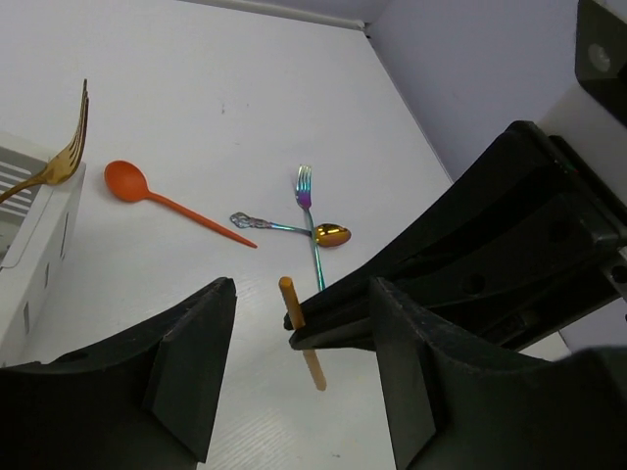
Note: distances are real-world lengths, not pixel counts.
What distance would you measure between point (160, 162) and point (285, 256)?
18.0 cm

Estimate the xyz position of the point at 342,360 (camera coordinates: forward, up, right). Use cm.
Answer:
(45.8, -14.4, 3.1)

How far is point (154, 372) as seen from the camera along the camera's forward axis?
3.01 inches

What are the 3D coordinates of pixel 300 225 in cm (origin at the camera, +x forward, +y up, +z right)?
(50.6, 2.0, -2.1)

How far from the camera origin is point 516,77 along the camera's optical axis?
707 millimetres

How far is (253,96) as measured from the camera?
0.554 metres

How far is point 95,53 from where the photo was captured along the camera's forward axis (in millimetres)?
437

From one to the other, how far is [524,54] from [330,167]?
43.4cm

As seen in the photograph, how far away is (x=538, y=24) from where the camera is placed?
66.3 cm

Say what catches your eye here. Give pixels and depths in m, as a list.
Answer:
- iridescent spoon (294, 228): 0.494 m
- orange spoon (147, 191): 0.397 m
- stick (292, 300): 0.155 m

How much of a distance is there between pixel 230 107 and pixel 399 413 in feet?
1.640

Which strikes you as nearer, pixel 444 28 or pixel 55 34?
pixel 55 34

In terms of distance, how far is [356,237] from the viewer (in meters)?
0.557

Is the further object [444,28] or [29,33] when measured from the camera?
[444,28]

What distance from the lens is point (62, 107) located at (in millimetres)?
388

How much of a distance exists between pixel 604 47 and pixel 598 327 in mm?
799

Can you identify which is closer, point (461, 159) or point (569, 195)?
point (569, 195)

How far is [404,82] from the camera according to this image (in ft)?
2.849
